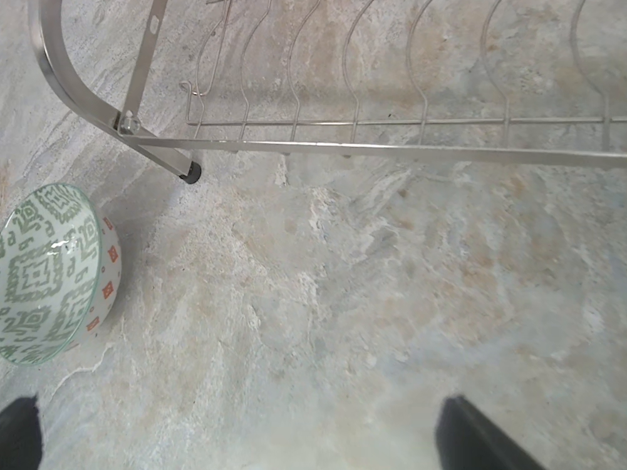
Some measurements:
viewer distance to pixel (152,183): 32 centimetres.
distance pixel (505,171) to pixel (152,183): 24 centimetres.
depth of pixel (298,271): 27 centimetres.
pixel (505,171) camera distance: 24 centimetres.
nearest to cam (pixel (451,308)|pixel (232,178)): Pixel (451,308).
pixel (422,358) camera depth: 24 centimetres.
camera depth of pixel (113,277): 27 centimetres.
Distance (pixel (113,277), pixel (422,358)): 19 centimetres.
